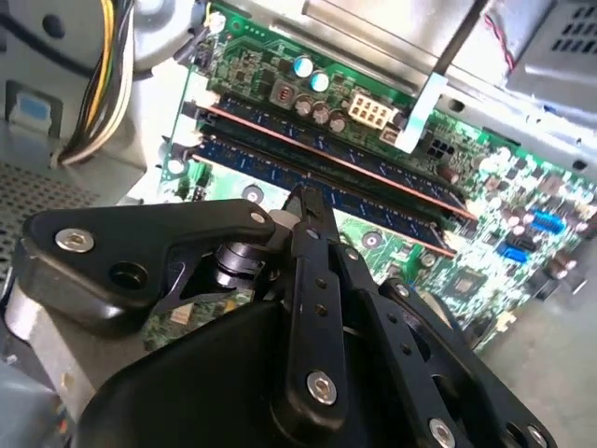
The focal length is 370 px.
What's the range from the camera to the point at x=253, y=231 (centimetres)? Around 10.3cm.
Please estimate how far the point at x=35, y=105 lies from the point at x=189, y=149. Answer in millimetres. Around 89mm.
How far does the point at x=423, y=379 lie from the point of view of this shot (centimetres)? Around 7.5cm.
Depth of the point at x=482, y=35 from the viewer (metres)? Around 0.180m.
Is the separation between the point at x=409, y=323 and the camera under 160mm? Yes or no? Yes.
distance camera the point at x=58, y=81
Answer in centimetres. Around 18.2cm.
